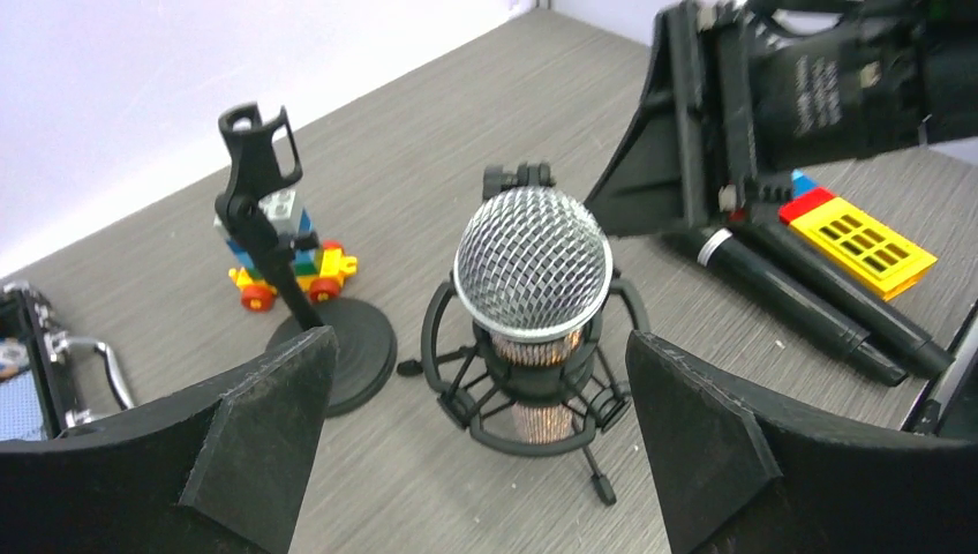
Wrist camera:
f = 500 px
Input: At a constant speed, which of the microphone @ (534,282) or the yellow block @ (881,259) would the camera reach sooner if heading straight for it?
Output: the microphone
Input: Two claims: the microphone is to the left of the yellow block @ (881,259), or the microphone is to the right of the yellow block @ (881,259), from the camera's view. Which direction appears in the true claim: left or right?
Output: left
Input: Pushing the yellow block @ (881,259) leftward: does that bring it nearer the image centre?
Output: yes
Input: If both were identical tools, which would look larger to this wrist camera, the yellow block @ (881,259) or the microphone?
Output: the microphone
